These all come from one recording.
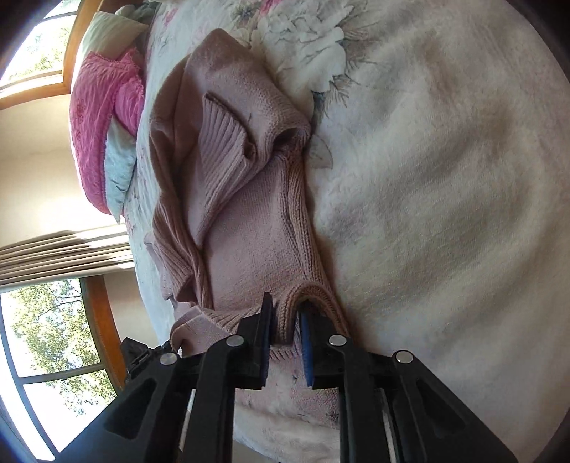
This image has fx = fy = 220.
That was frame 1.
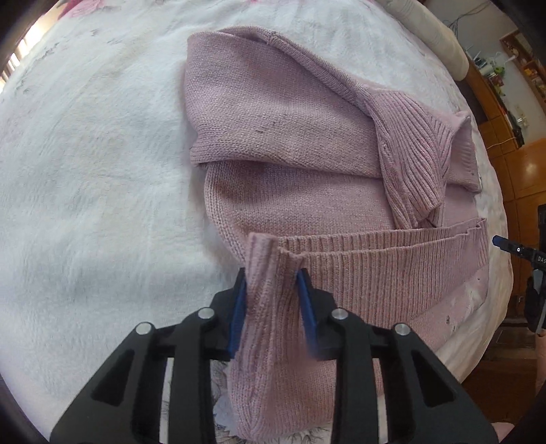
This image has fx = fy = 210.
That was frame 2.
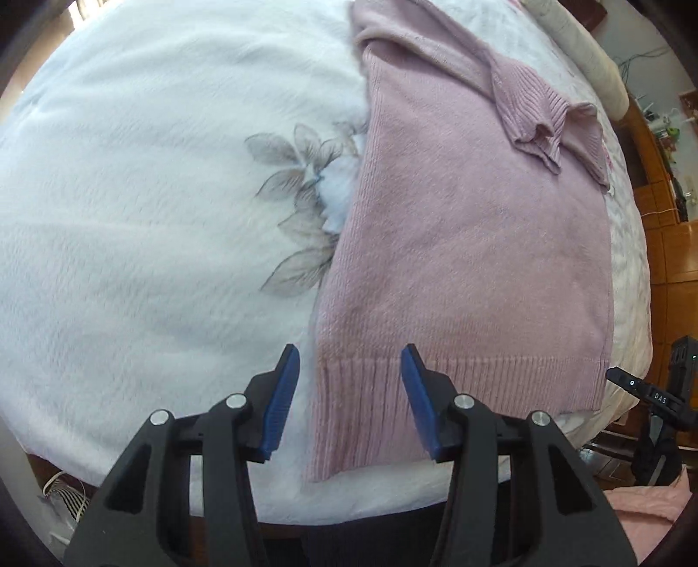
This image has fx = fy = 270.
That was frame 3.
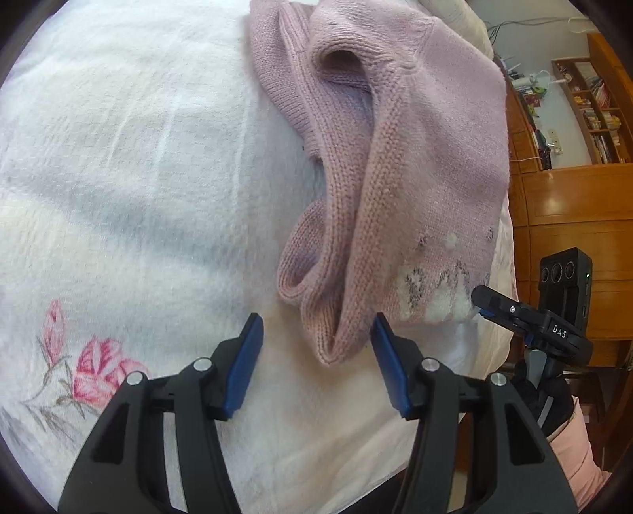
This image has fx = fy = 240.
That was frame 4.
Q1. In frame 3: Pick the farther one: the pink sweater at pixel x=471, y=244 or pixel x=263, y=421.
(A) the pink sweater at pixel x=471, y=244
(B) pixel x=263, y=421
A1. (A) the pink sweater at pixel x=471, y=244

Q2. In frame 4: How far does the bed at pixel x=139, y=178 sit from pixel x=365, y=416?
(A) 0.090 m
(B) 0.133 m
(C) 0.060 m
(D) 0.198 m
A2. (D) 0.198 m

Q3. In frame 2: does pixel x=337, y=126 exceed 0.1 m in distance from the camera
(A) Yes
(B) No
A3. (A) Yes

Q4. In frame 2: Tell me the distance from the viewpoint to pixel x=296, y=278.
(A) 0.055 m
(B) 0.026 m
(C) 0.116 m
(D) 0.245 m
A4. (C) 0.116 m

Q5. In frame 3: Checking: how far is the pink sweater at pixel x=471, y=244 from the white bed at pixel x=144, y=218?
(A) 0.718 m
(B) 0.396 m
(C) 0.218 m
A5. (C) 0.218 m

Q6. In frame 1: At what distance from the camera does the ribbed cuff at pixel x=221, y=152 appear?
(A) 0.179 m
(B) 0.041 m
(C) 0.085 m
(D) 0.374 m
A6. (A) 0.179 m

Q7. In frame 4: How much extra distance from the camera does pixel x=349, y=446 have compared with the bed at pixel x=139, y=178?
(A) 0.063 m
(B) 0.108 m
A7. (A) 0.063 m

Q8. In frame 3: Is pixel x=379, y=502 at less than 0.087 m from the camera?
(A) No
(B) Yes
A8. (A) No

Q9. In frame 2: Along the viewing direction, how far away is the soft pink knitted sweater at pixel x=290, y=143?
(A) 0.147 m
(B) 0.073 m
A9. (A) 0.147 m

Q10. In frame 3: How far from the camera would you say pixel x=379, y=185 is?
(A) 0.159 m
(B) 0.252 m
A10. (A) 0.159 m

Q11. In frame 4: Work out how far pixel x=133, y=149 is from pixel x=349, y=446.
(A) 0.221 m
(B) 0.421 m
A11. (A) 0.221 m

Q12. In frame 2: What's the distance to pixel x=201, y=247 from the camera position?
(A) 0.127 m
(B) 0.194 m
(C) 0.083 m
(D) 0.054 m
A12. (A) 0.127 m

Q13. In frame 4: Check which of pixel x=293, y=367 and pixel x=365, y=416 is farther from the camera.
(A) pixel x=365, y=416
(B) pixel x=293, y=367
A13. (A) pixel x=365, y=416

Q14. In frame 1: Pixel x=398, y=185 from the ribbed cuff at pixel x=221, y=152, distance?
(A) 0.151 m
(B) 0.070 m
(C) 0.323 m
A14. (A) 0.151 m

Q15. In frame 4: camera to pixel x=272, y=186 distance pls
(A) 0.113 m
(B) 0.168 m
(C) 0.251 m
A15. (A) 0.113 m

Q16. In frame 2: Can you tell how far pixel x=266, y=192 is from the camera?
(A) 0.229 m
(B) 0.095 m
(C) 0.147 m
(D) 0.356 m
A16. (C) 0.147 m

